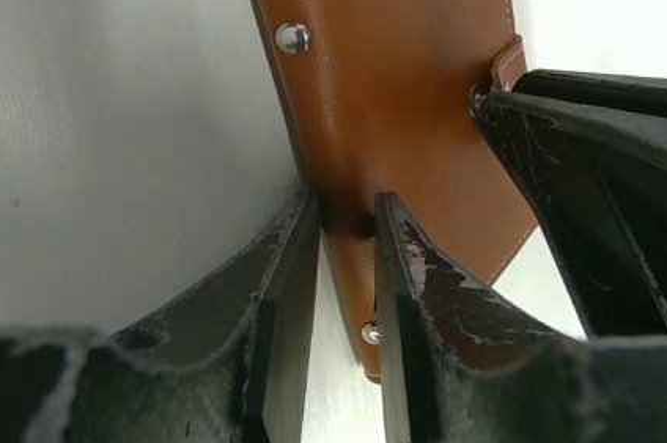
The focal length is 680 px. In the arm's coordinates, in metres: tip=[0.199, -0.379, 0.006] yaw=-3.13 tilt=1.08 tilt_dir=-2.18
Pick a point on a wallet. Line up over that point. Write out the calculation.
Wallet: at (392, 106)
Where the gripper would land: (338, 206)
Error right in the image ≈ 0.012 m
Error up in the image ≈ 0.022 m
Image right, in the arm's axes = (cos(yaw), sin(yaw)) = (cos(-3.13), sin(-3.13)) = (-1.000, -0.012)
Image up, in the arm's axes = (-sin(yaw), cos(yaw)) = (0.012, -1.000)
Move = error right × image right + error up × image up = 0.012 × (-1.000, -0.012) + 0.022 × (0.012, -1.000) = (-0.012, -0.022) m
Goal = tip + move = (0.199, -0.379) + (-0.012, -0.022) = (0.187, -0.401) m
Length of the move = √((-0.012)² + (-0.022)²) = 0.025 m
Lined up before the move (within 0.02 m)? 0.025 ≥ 0.02, so no
